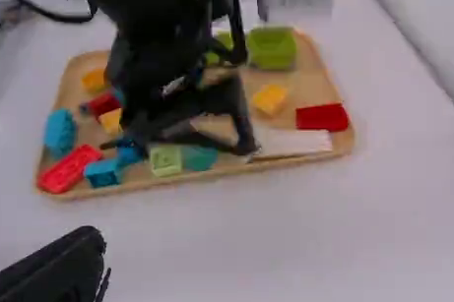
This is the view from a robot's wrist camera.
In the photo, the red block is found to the right of the gripper.
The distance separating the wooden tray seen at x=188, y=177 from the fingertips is 37 cm.
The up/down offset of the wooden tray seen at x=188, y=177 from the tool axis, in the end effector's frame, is 19 cm down.
